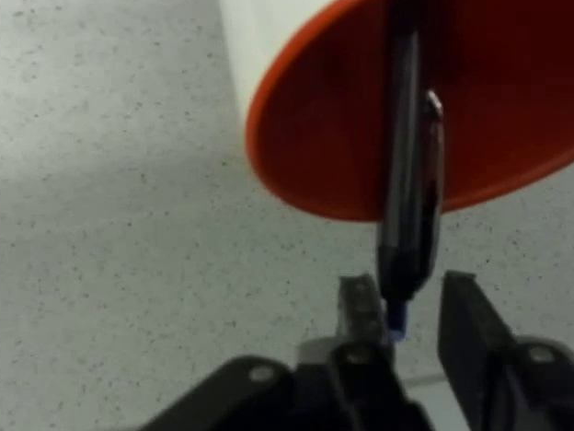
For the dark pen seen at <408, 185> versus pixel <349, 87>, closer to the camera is the dark pen seen at <408, 185>.
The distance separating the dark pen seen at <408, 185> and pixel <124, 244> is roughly 21.2 cm.
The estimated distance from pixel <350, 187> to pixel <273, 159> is 2.7 cm.
